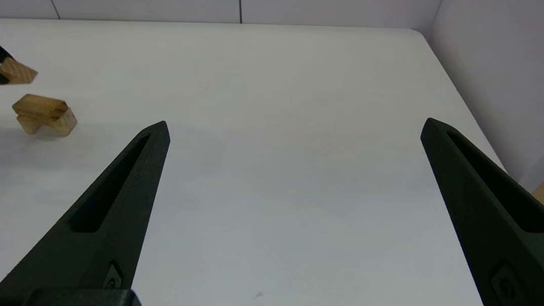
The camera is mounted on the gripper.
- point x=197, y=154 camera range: 41 centimeters
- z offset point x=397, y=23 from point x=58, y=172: 29 centimeters
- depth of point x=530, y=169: 41 centimeters
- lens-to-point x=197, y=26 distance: 67 centimeters
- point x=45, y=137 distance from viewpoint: 42 centimeters
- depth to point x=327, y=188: 37 centimeters
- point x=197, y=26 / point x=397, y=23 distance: 41 centimeters
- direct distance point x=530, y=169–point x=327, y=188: 26 centimeters
